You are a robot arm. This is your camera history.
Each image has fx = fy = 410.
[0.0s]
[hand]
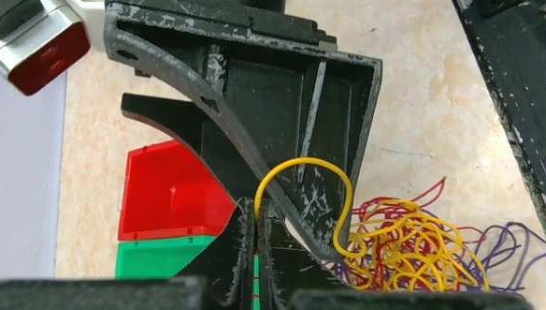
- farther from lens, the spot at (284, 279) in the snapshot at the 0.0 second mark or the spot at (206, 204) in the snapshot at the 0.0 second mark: the spot at (206, 204) in the snapshot at the 0.0 second mark
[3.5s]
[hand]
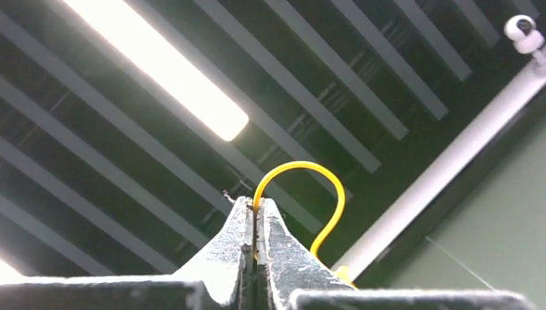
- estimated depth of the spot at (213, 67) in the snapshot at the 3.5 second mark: 157 cm
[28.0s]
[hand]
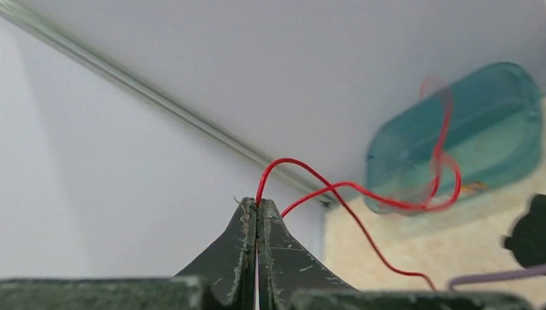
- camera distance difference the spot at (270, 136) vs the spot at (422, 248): 21 cm
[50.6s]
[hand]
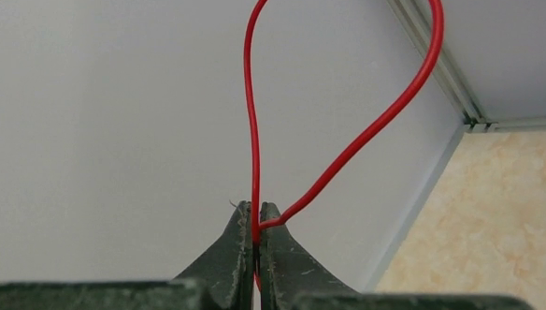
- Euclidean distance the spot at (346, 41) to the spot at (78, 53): 38 cm
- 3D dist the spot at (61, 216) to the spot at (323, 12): 45 cm
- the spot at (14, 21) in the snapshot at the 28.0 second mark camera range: 85 cm
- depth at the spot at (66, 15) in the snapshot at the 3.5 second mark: 144 cm
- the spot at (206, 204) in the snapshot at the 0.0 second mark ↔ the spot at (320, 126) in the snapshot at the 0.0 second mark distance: 40 cm
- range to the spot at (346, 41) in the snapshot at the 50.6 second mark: 62 cm
